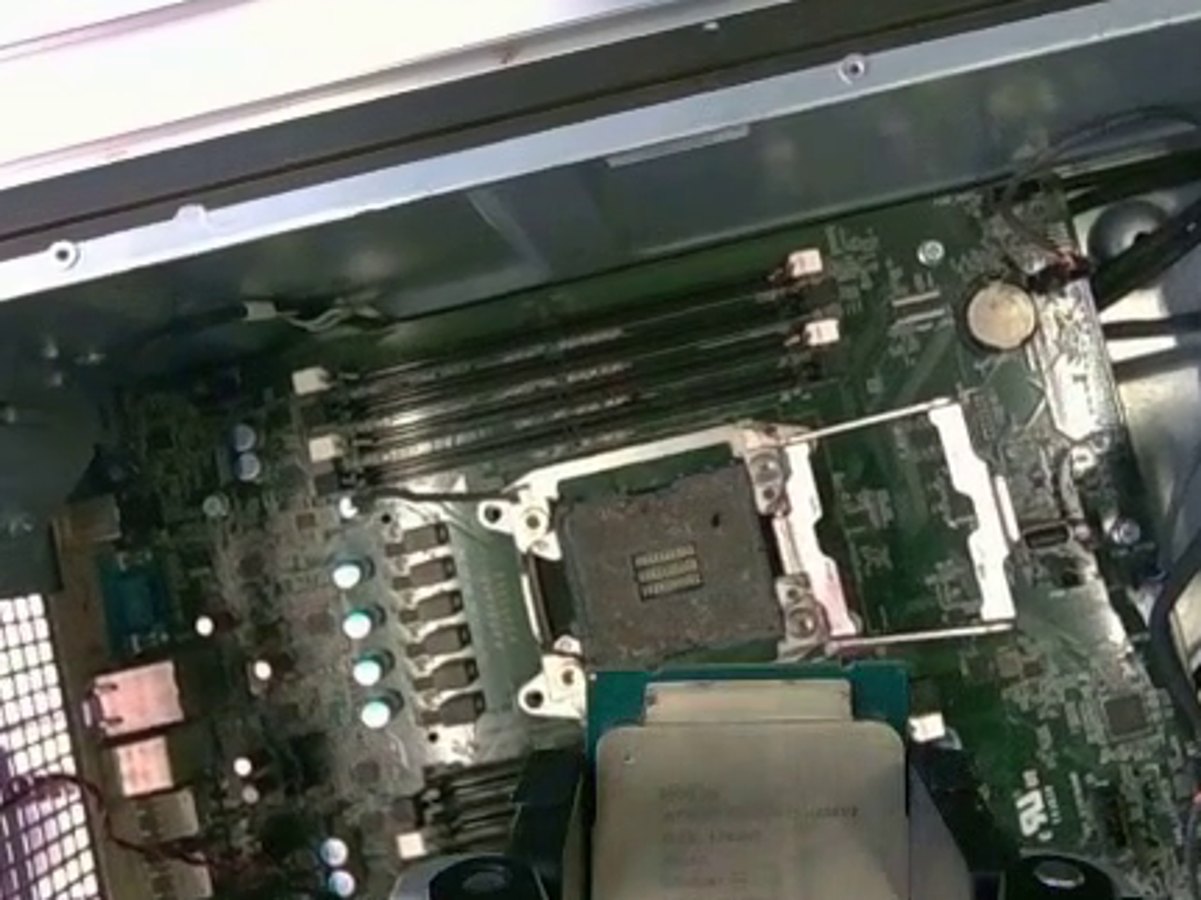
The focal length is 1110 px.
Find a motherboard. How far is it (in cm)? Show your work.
Position in the image: (831, 441)
Edge pixels: (107, 759), (1145, 535)
Size in the image = sqrt((1145 - 107)**2 + (759 - 535)**2) = 1062 px
Actual size ~ 30.0 cm
Depth = focal length * actual size / size in the image = 1110 * 30.0 / 1062 = 31.4 cm
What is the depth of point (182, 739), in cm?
30.6
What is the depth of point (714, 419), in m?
0.33
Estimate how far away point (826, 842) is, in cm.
15.1
